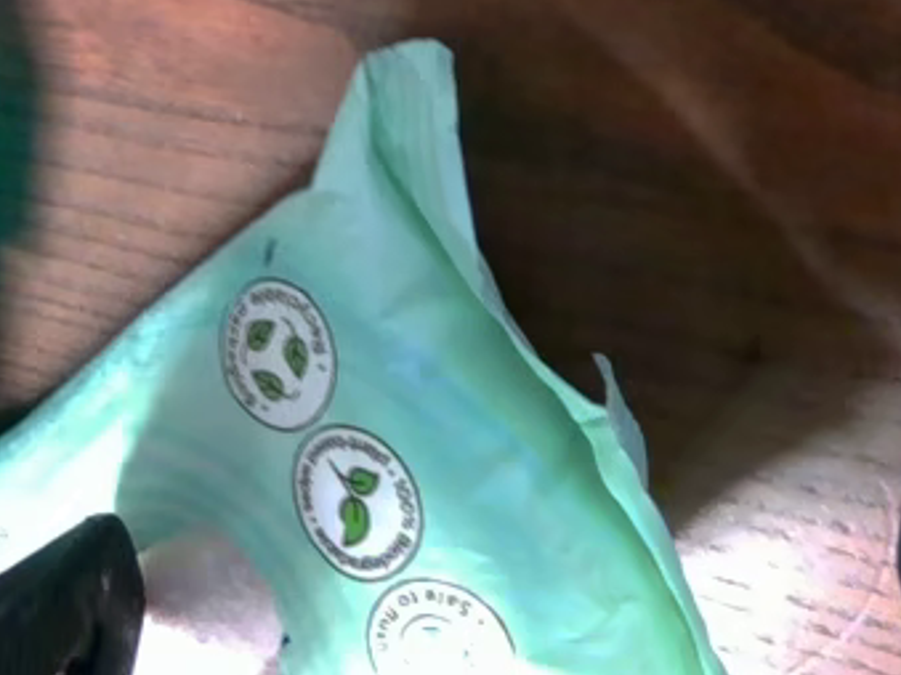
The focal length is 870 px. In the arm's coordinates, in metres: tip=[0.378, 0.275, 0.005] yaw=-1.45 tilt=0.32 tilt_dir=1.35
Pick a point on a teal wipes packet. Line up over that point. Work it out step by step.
Teal wipes packet: at (325, 415)
Spot straight below the gripper: (495, 573)
Error right in the picture ≈ -0.012 m
Error up in the picture ≈ 0.025 m
Picture right, in the arm's axes = (cos(yaw), sin(yaw)) = (cos(-1.45), sin(-1.45)) = (0.121, -0.993)
Picture up, in the arm's axes = (-sin(yaw), cos(yaw)) = (0.993, 0.121)
Move = error right · picture right + error up · picture up = -0.012 · (0.121, -0.993) + 0.025 · (0.993, 0.121) = (0.023, 0.015) m
New position = tip + move = (0.378, 0.275) + (0.023, 0.015) = (0.401, 0.290) m
Length of the move = √(0.023² + 0.015²) = 0.027 m
Already lined up (within 0.02 m)? 0.027 ≥ 0.02, so no
